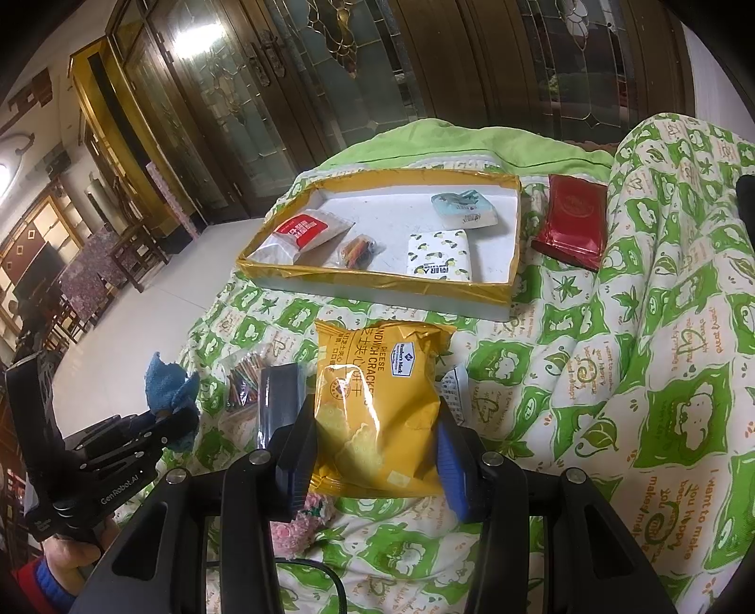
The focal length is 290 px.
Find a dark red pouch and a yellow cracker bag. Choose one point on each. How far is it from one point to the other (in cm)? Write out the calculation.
Dark red pouch: at (571, 218), depth ≈ 22.3 cm
Yellow cracker bag: at (377, 396), depth ≈ 10.2 cm
Difference across the image ≈ 23.5 cm
Depth difference = 22.3 − 10.2 = 12.1 cm
Distance = √(difference across the image² + depth difference²) = √(23.5² + 12.1²) = 26.4 cm
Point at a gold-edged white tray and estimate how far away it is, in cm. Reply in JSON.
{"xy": [377, 285], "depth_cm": 23.0}
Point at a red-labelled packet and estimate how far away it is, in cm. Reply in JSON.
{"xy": [302, 231], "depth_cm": 31.2}
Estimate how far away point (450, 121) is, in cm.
82.5
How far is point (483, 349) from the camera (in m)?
0.202
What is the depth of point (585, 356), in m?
0.135
